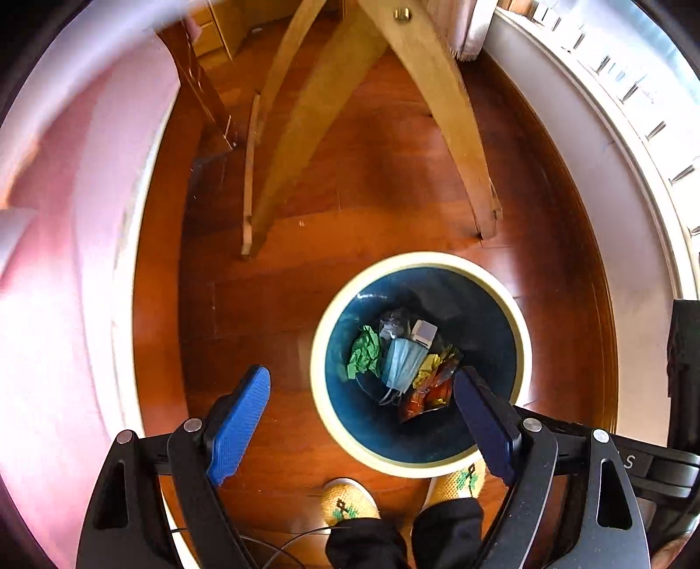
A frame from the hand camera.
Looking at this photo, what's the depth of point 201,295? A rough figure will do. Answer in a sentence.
I'd estimate 20 inches.
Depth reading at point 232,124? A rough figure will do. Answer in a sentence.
Its depth is about 22 inches.
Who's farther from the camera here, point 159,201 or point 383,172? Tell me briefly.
Point 383,172, I'd say.
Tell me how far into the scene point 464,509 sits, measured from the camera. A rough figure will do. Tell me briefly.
13 inches.
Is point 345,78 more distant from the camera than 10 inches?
No.
